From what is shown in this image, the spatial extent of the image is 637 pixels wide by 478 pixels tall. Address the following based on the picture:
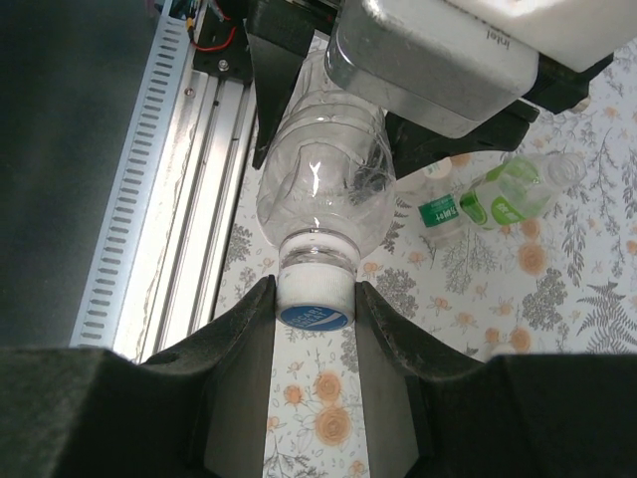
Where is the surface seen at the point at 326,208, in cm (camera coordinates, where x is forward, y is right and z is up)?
(15.5, 0.3, 1.1)

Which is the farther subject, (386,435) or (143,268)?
(143,268)

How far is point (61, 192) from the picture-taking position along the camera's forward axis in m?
0.410

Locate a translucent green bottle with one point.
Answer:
(513, 193)

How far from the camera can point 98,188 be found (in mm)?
418

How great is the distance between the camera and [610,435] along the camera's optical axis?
1.20 inches

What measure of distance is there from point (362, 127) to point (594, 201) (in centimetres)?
52.3

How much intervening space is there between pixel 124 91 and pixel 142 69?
3.4 centimetres

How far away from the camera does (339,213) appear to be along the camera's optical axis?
0.509ft

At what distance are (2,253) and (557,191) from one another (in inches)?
21.51

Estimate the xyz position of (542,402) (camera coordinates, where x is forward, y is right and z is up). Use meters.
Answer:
(0.032, 0.018, -0.014)

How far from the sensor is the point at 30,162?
408mm

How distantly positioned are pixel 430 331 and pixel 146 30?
487 millimetres

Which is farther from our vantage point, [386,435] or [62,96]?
[62,96]

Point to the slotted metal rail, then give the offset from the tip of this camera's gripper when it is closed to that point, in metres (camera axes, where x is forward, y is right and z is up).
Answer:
(169, 199), offset (0.281, -0.164, 0.061)

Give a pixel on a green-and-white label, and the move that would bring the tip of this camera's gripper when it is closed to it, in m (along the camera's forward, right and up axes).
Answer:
(442,209), offset (0.293, 0.139, 0.051)

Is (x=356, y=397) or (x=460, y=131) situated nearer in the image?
(x=460, y=131)

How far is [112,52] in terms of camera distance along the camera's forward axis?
0.444 m

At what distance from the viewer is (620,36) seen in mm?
76

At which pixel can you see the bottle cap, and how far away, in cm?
[315, 297], 13.2 cm

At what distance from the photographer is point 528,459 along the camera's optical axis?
0.110 feet
